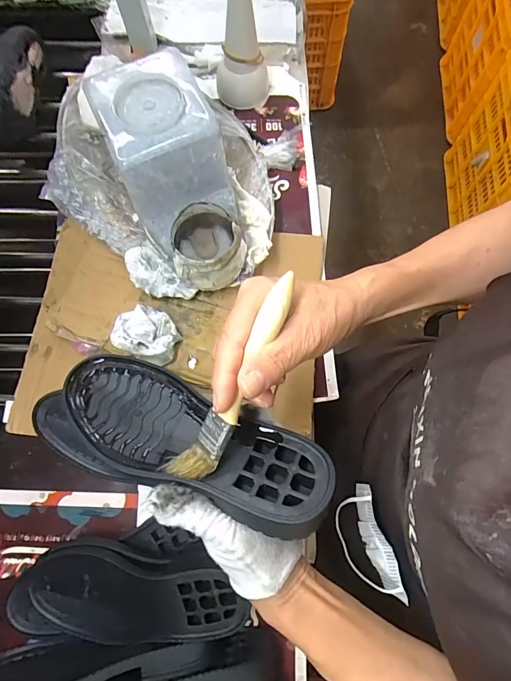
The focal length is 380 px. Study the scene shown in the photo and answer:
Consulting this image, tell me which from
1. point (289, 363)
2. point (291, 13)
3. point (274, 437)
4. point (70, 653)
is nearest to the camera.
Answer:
point (289, 363)

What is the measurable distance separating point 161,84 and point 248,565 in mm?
399

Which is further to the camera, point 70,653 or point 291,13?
point 291,13

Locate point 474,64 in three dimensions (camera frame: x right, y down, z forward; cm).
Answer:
(70.3, -88.4, 120.5)

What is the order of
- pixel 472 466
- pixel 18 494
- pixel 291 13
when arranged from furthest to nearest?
pixel 291 13
pixel 18 494
pixel 472 466

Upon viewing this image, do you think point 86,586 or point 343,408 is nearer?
point 86,586

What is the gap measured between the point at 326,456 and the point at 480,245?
0.211m

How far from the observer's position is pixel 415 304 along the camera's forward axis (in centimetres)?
29.6

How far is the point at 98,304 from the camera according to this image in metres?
0.420

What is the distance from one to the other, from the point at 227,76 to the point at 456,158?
109.1cm

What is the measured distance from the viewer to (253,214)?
42.5 cm

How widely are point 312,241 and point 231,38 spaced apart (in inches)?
9.73

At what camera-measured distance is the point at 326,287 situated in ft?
0.821

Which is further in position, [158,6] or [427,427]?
[158,6]

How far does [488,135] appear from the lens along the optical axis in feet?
3.556

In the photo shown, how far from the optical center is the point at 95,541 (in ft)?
1.173

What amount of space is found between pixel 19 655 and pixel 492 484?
43.6 centimetres

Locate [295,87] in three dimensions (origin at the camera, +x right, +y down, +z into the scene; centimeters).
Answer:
(5.5, -34.6, 51.5)

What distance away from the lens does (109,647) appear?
0.331m

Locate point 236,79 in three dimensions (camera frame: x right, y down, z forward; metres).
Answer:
(-0.024, -0.330, 0.476)

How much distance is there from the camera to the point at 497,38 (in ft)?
3.602

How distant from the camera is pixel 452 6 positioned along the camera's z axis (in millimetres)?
1365

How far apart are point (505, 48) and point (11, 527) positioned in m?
1.512
